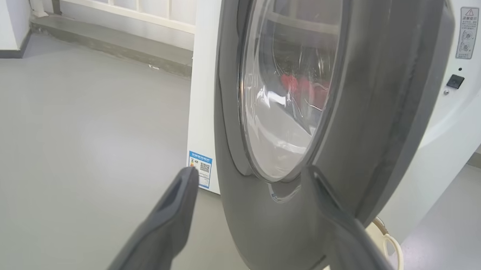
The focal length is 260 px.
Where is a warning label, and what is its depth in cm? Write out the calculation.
Pixel: (469, 12)
Edges: (464, 58), (470, 7)
Size in the image = √((470 - 464)² + (58 - 7)²) = 51 px
Physical size ≈ 8.3 cm
Depth = focal length · physical size / size in the image = 260 · 8.3 / 51 = 42.3 cm
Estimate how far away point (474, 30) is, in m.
0.427
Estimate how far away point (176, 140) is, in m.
1.011
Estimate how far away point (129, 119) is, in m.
1.073
